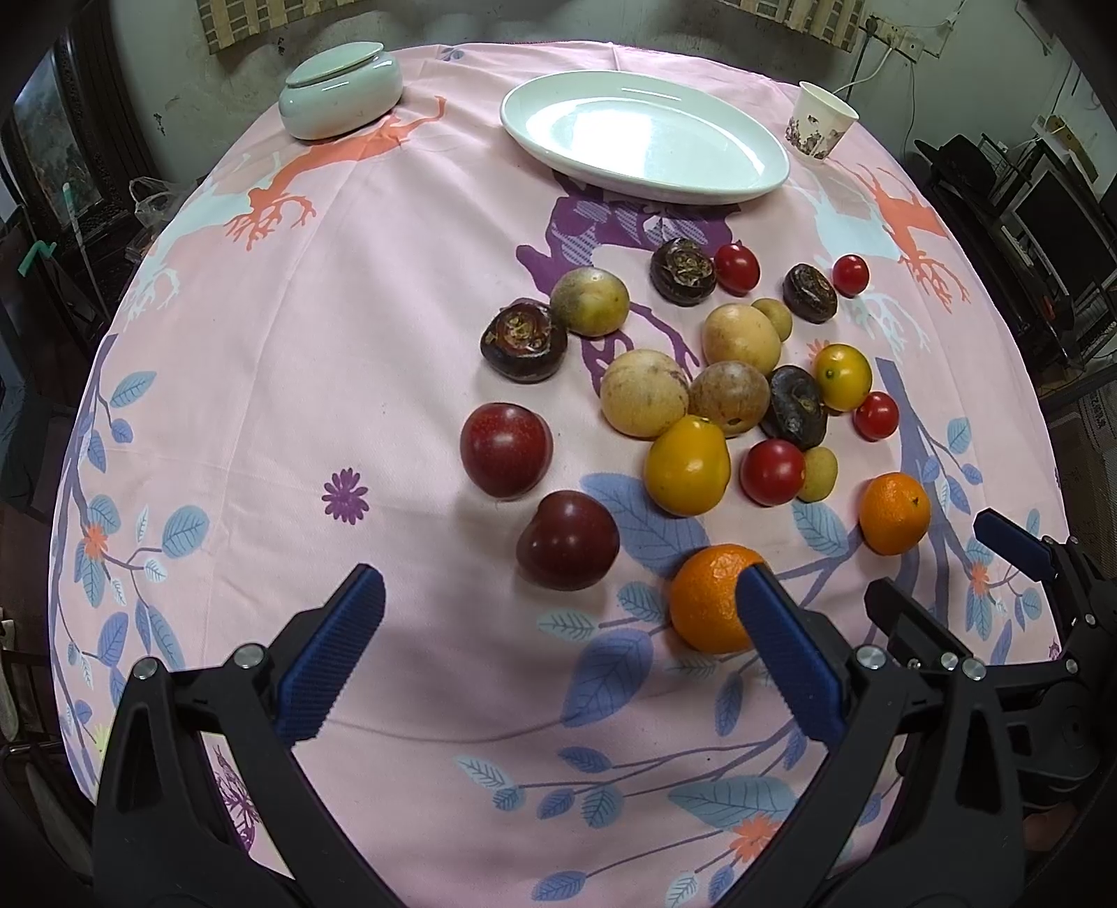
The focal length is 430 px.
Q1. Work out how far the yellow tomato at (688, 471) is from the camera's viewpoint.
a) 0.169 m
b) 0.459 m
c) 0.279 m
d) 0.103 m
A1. a

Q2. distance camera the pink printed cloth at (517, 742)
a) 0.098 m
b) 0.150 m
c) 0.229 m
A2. b

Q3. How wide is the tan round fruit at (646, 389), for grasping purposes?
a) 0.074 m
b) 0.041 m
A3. b

